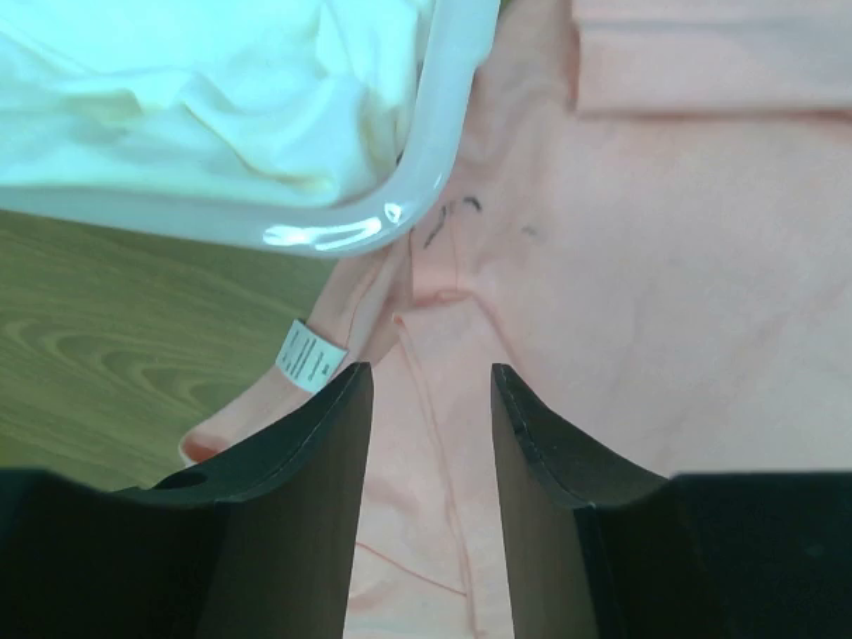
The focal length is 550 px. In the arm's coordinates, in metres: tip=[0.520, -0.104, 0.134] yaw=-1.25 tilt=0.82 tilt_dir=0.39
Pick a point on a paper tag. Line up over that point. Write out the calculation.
Paper tag: pixel (307, 361)
Where the gripper would land: (458, 333)
Gap right in the picture ~ -0.070 m
Gap up in the picture ~ -0.013 m
Picture right, in the arm's axes = (cos(yaw), sin(yaw)) = (cos(-1.25), sin(-1.25)) = (0.315, -0.949)
Picture up, in the arm's axes = (-sin(yaw), cos(yaw)) = (0.949, 0.315)
Move = gap right * picture right + gap up * picture up = -0.070 * (0.315, -0.949) + (-0.013) * (0.949, 0.315) = (-0.034, 0.062) m
Goal = tip + move = (0.520, -0.104) + (-0.034, 0.062) = (0.486, -0.042) m
Distance to move = sqrt((-0.034)**2 + 0.062**2) = 0.071 m
Lined up before the move (within 0.02 m)? 0.071 >= 0.02, so no
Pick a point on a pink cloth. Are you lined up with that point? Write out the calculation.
Pink cloth: pixel (685, 276)
Where the gripper would land: (458, 333)
Gap right in the picture ~ 0.104 m
Gap up in the picture ~ 0.027 m
Picture right, in the arm's axes = (cos(yaw), sin(yaw)) = (cos(-1.25), sin(-1.25)) = (0.315, -0.949)
Picture up, in the arm's axes = (-sin(yaw), cos(yaw)) = (0.949, 0.315)
Move = gap right * picture right + gap up * picture up = 0.104 * (0.315, -0.949) + 0.027 * (0.949, 0.315) = (0.058, -0.090) m
Goal = tip + move = (0.520, -0.104) + (0.058, -0.090) = (0.578, -0.194) m
Distance to move = sqrt(0.058**2 + (-0.090)**2) = 0.107 m
Lined up (within 0.02 m)? 0.107 >= 0.02, so no
